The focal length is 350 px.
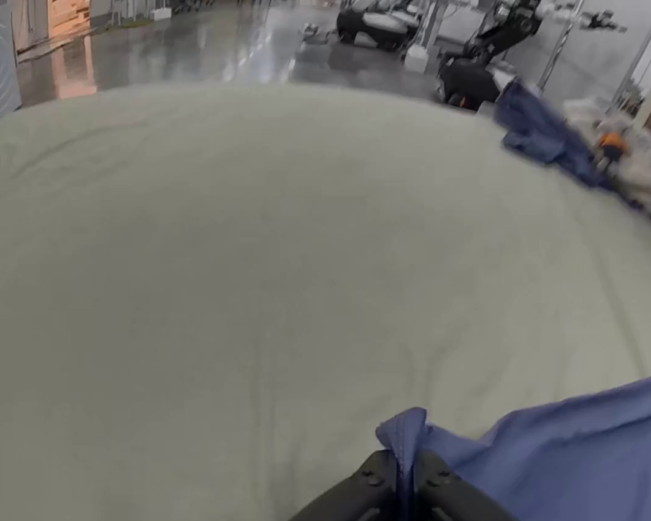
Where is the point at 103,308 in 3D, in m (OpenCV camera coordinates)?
(-0.177, 0.031, 0.242)

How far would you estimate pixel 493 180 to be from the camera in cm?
45.1

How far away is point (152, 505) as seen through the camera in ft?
0.49

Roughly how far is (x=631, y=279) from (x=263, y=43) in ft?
12.39

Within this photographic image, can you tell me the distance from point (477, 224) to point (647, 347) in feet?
0.80

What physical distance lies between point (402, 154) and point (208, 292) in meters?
0.33

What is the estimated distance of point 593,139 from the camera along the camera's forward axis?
1.841ft

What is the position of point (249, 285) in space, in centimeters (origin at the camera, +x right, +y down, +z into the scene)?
(-5.9, 1.8, 27.0)

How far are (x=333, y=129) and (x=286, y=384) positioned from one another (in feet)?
1.28

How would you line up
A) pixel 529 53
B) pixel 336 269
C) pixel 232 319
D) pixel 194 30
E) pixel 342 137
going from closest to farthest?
pixel 232 319
pixel 336 269
pixel 342 137
pixel 529 53
pixel 194 30

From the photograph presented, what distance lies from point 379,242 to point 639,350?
0.989ft

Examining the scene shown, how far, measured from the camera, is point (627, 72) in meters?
1.52

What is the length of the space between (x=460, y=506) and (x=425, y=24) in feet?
15.00

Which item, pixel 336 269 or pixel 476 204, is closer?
pixel 336 269

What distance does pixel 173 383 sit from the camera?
207 mm

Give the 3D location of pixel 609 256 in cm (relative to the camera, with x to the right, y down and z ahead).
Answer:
(37.8, -1.7, 36.3)

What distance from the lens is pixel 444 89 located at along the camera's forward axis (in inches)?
80.83

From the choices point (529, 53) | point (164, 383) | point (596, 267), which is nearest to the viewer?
point (164, 383)

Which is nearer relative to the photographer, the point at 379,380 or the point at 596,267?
the point at 379,380

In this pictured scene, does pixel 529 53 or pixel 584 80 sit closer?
pixel 584 80

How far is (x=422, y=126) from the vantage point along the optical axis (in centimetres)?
55.6

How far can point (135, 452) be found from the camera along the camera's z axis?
0.17 metres

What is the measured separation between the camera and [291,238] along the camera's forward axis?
31.3 cm
